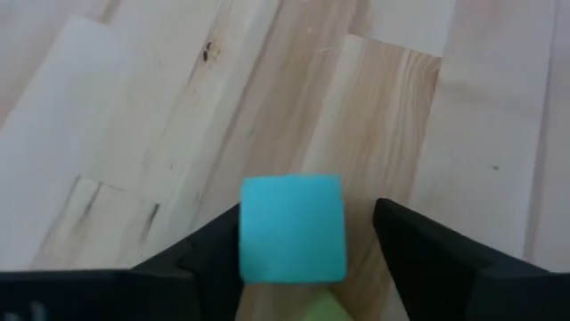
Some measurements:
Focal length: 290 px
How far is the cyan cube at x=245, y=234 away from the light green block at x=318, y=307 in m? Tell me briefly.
0.05 m or so.
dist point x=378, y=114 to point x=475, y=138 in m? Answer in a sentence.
I'd say 0.04 m.
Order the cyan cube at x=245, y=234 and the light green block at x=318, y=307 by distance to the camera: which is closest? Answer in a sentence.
The cyan cube is closer to the camera.
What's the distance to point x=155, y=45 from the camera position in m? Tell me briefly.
Depth: 0.13 m.
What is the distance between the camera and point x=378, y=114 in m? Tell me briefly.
Around 0.12 m.
